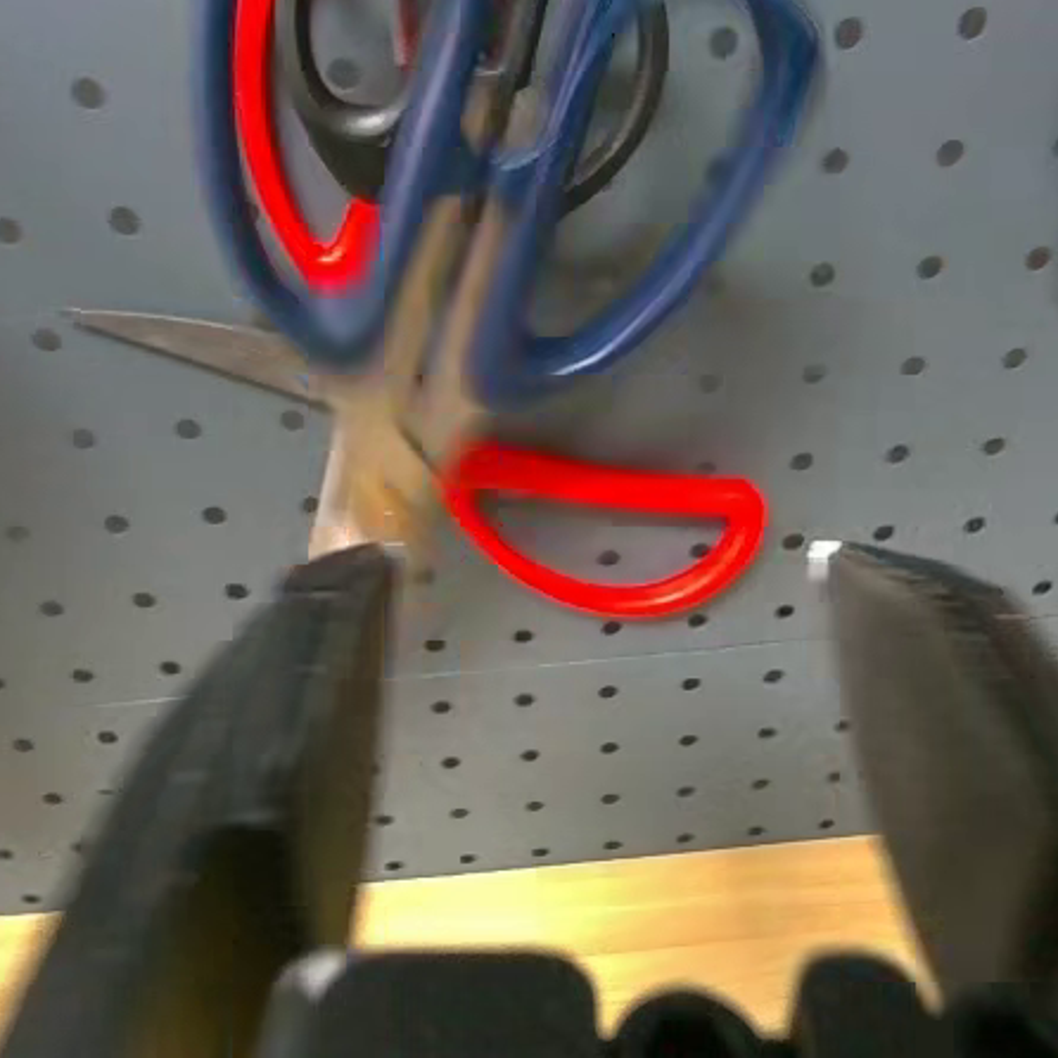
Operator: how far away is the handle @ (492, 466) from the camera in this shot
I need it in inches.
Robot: 8.6 in
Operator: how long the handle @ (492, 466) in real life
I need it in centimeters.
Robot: 7.7 cm
